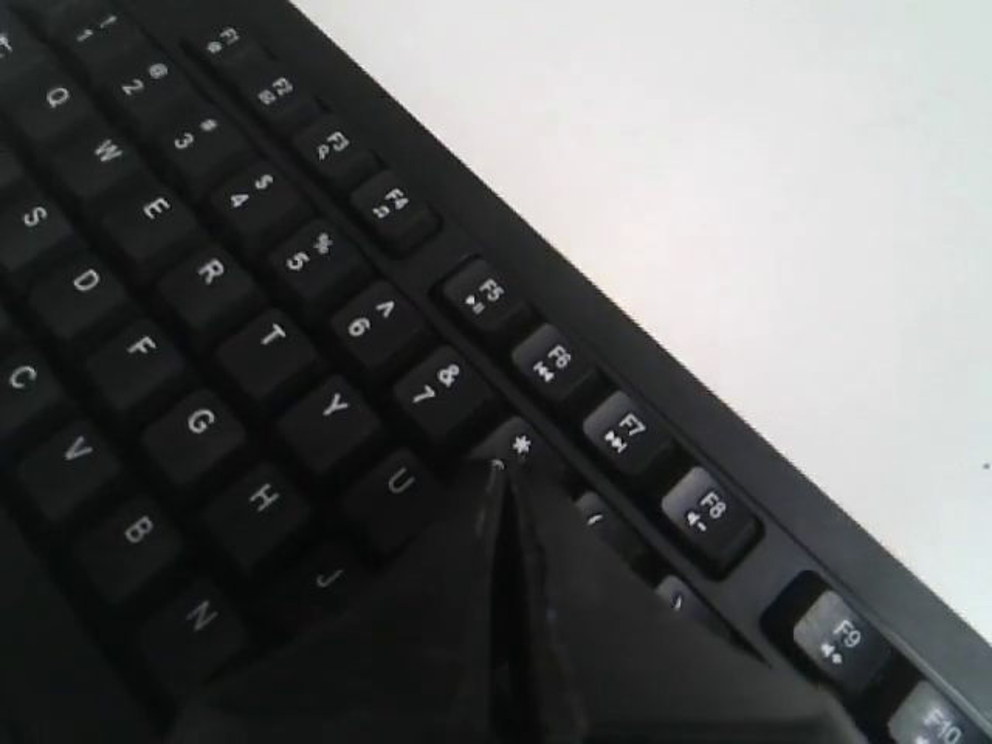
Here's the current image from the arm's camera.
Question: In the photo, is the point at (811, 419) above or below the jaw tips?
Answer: The point at (811, 419) appears above the jaw tips in the photo.

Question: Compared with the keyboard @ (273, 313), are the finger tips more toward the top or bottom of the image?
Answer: The finger tips are closer to the bottom edge than the keyboard @ (273, 313).

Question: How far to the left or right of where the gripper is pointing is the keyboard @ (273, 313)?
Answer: From here, 0.043 m to the left.

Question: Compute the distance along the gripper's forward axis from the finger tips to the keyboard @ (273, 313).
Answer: Something like 0.039 m.

